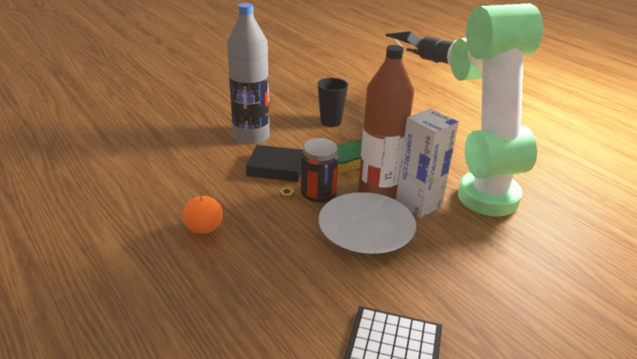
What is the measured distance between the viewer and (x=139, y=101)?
1439 mm

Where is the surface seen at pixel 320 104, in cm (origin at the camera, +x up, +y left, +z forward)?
(18.3, -0.5, 133.6)

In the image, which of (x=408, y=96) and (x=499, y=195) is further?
(x=499, y=195)

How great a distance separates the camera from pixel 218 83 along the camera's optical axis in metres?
1.549

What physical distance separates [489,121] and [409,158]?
16.5cm

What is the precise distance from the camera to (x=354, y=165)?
3.908 ft

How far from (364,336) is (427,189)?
13.47 inches

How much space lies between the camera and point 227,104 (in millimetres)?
1441

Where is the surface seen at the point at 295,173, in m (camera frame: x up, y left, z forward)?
(0.013, 0.048, 1.139)

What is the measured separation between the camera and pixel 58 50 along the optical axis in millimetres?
1720

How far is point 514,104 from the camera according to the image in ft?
3.276

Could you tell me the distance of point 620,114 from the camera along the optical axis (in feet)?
4.831

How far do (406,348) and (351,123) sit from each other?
709 mm

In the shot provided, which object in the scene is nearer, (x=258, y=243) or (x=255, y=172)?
(x=258, y=243)

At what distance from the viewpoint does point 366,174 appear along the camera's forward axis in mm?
1076

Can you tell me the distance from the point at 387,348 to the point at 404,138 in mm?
405

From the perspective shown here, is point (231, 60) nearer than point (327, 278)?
No
